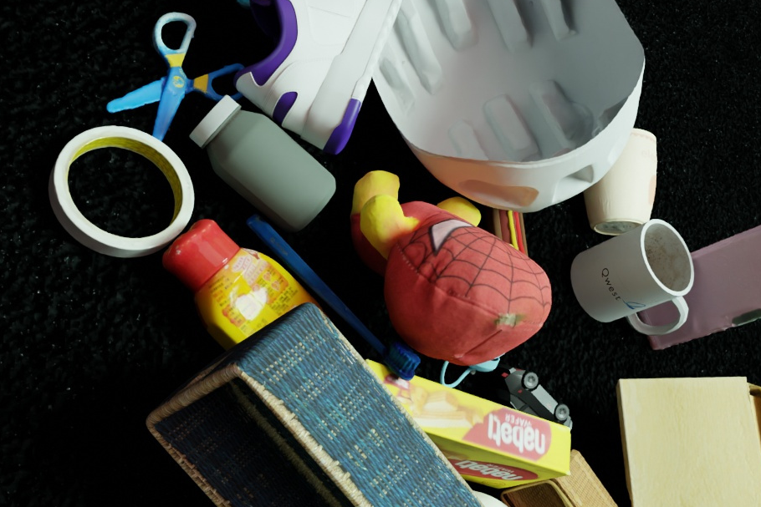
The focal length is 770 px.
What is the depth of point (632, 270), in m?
0.78
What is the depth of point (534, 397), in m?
0.68
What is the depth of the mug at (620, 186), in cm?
88.1
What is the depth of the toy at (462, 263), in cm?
59.6
